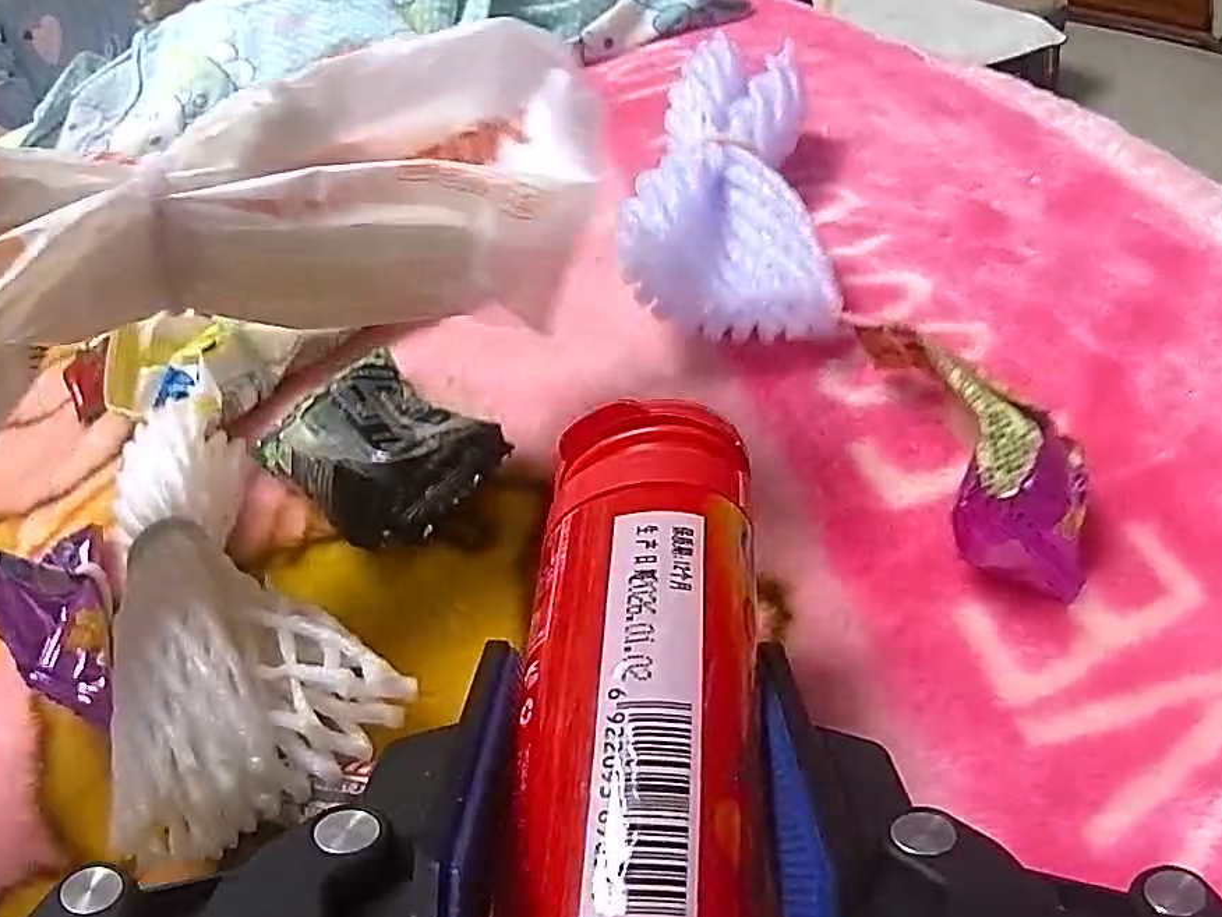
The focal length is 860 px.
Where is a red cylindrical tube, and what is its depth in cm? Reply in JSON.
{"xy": [642, 744], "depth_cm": 9.5}
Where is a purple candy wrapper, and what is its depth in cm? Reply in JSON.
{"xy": [1026, 493], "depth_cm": 14.6}
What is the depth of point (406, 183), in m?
0.14
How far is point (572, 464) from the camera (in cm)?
13.3
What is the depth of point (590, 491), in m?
0.12
